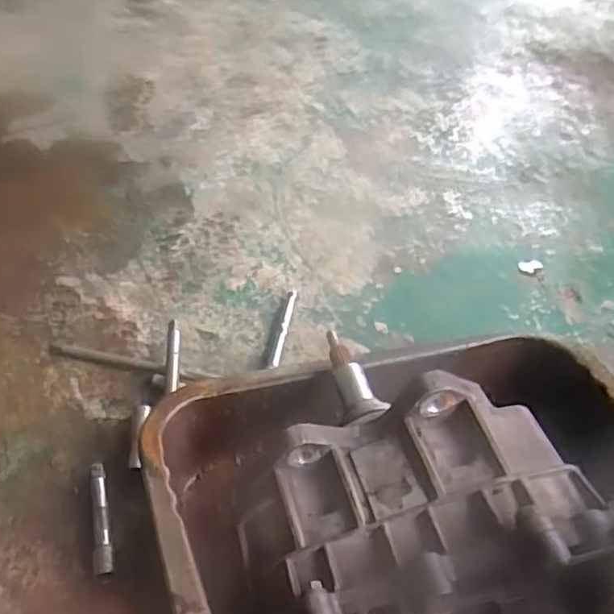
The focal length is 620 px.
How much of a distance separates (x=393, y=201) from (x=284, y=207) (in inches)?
6.64

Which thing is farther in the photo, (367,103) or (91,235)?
(367,103)

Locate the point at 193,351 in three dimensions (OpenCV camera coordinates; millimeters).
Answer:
(-137, 55, 733)

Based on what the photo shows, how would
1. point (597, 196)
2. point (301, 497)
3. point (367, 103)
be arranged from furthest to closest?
point (367, 103) → point (597, 196) → point (301, 497)

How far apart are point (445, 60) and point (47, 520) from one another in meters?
1.221

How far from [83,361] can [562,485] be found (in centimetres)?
52.4

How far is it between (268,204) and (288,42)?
0.651m

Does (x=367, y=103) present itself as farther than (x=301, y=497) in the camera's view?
Yes

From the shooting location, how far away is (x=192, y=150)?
1103 mm

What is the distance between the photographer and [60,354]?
706 millimetres

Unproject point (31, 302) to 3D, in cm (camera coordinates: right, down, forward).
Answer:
(-35.8, -0.5, 77.5)

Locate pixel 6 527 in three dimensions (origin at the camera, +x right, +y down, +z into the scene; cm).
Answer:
(-28.3, 20.5, 52.8)

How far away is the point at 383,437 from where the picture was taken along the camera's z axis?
1.429 feet

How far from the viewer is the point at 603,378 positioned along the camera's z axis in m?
0.597

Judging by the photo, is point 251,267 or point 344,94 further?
point 344,94

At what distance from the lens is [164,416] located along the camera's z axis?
518 millimetres

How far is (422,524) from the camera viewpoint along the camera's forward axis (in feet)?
1.265

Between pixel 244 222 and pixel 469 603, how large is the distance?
69.5 centimetres

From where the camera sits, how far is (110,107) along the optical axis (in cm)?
120.4

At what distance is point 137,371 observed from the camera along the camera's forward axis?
689mm

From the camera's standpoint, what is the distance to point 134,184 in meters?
1.015

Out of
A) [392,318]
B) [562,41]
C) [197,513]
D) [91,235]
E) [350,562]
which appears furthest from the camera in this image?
[562,41]

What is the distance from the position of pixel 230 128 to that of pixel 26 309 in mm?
561
